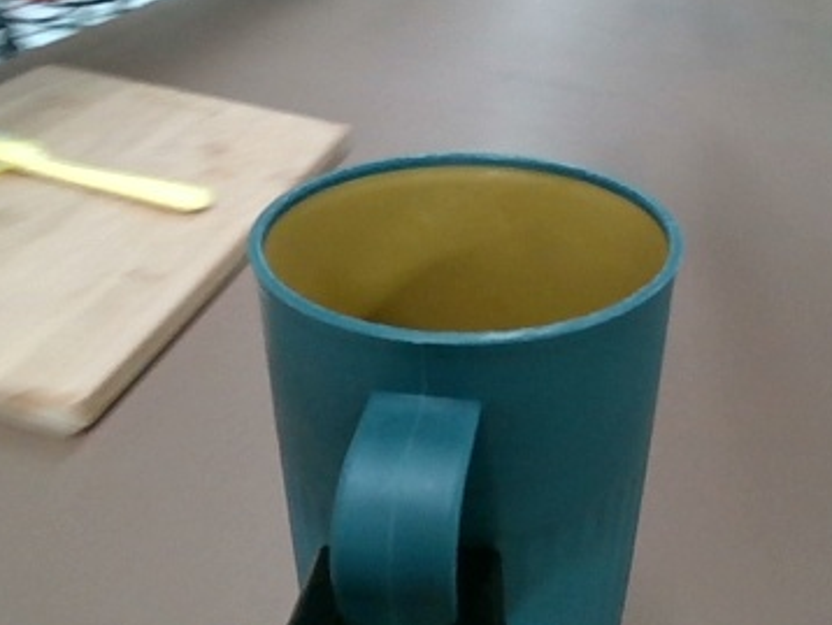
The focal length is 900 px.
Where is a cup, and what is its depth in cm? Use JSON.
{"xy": [463, 307], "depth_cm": 19.9}
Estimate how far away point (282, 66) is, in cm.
77.3
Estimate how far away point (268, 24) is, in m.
0.86
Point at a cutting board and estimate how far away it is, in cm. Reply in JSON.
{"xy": [45, 296], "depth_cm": 41.8}
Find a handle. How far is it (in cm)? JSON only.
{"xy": [400, 489], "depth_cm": 12.4}
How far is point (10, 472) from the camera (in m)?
0.34
